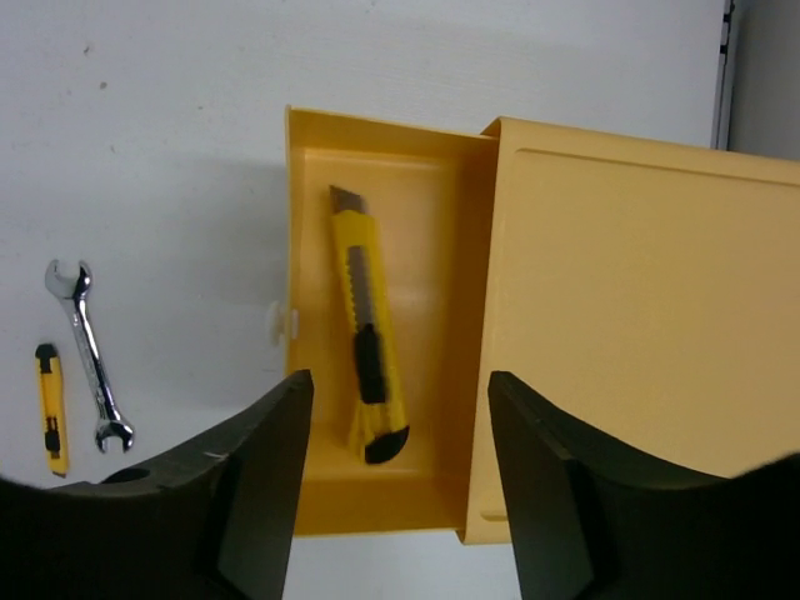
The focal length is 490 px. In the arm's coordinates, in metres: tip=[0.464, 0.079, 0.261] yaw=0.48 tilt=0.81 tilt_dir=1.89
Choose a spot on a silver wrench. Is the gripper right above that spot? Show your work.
Silver wrench: pixel (70, 293)
Going straight down, the gripper lands at: (370, 342)
Offset right in the image ~ -0.216 m
Offset up in the image ~ 0.023 m
Image right, in the arm's axes = (cos(yaw), sin(yaw)) = (cos(0.48), sin(0.48)) = (0.887, 0.462)
Image up, in the arm's axes = (-sin(yaw), cos(yaw)) = (-0.462, 0.887)
Move = offset right * image right + offset up * image up = -0.216 * (0.887, 0.462) + 0.023 * (-0.462, 0.887) = (-0.202, -0.079) m
Goal = tip + move = (0.464, 0.079) + (-0.202, -0.079) = (0.262, 0.000) m
Distance to move = sqrt((-0.202)**2 + (-0.079)**2) = 0.217 m
Lined up (within 0.02 m)? 0.217 >= 0.02, so no
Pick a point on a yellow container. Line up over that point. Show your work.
Yellow container: pixel (615, 269)
Going straight down, the gripper lands at: (370, 342)
Offset right in the image ~ 0.109 m
Offset up in the image ~ 0.034 m
Image right, in the arm's axes = (cos(yaw), sin(yaw)) = (cos(0.48), sin(0.48)) = (0.887, 0.462)
Image up, in the arm's axes = (-sin(yaw), cos(yaw)) = (-0.462, 0.887)
Move = offset right * image right + offset up * image up = 0.109 * (0.887, 0.462) + 0.034 * (-0.462, 0.887) = (0.081, 0.081) m
Goal = tip + move = (0.464, 0.079) + (0.081, 0.081) = (0.545, 0.160) m
Distance to move = sqrt(0.081**2 + 0.081**2) = 0.115 m
Already lined up (within 0.02 m)? 0.115 >= 0.02, so no
